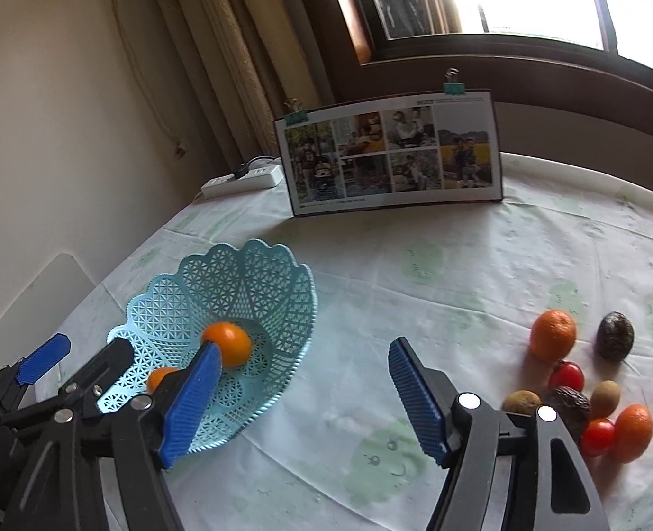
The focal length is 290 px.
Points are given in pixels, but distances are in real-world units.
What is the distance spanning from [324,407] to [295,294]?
9.5cm

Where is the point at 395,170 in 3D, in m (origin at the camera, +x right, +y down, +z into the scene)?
(0.088, -0.119, 0.348)

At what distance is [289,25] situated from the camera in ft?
1.912

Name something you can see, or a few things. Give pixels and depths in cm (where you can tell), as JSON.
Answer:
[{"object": "counter", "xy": [426, 257], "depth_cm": 28.3}, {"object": "dark avocado", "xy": [615, 335]}, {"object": "tangerine", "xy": [553, 335]}]

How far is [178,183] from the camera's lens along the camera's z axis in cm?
81.9

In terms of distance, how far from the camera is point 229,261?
29.0 cm

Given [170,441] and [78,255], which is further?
[78,255]

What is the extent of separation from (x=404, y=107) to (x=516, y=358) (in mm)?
296

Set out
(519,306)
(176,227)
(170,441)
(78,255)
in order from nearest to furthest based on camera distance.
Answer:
(170,441) < (519,306) < (176,227) < (78,255)

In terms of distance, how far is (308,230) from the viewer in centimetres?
37.8

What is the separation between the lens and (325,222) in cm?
38.3

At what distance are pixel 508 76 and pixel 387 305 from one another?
0.627 metres

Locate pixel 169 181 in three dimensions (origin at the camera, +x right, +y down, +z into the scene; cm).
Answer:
(-49.0, -26.6, 79.5)

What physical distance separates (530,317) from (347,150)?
11.22 inches

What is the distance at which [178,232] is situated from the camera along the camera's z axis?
0.497 meters

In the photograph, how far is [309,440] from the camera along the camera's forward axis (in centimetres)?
17.4

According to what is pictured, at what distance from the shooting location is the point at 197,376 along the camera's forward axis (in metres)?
0.088
